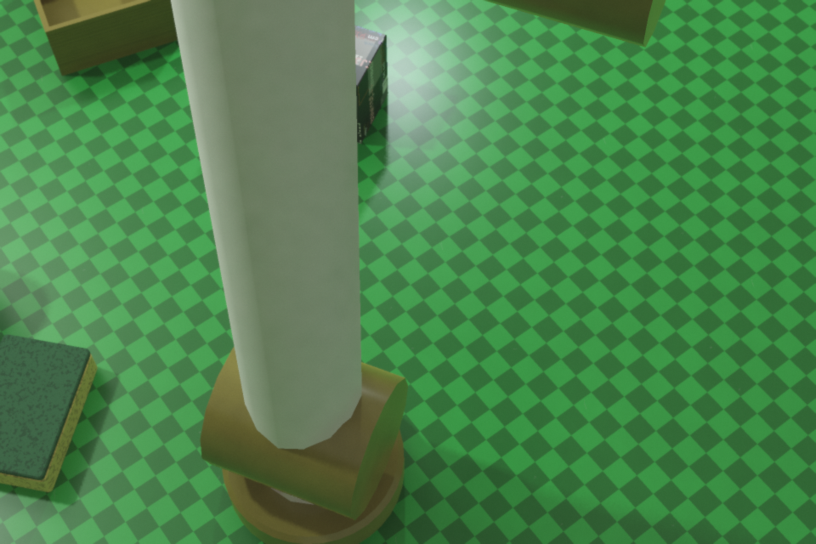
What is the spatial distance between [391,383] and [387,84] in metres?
0.38

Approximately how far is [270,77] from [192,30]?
0.04 metres

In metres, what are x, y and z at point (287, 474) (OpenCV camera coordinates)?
(-0.079, 0.134, 0.797)

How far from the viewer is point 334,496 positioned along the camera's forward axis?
0.79m

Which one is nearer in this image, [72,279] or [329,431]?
[329,431]

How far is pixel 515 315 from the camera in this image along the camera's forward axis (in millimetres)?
986

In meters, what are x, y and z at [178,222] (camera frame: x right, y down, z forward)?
(-0.196, -0.043, 1.035)

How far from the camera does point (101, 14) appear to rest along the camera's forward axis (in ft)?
3.54

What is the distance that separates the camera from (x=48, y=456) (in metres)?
0.89

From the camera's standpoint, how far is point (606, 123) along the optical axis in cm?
108.8

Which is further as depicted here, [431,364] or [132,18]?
[132,18]

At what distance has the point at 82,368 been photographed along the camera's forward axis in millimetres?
929

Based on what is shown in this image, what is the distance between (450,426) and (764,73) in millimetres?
462

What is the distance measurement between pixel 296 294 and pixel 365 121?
45.0 centimetres

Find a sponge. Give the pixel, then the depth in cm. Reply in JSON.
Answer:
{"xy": [39, 407], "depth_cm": 91.2}

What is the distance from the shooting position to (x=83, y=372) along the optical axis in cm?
93.2

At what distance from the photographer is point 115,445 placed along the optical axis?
0.93 meters

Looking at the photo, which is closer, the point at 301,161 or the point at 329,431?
the point at 301,161
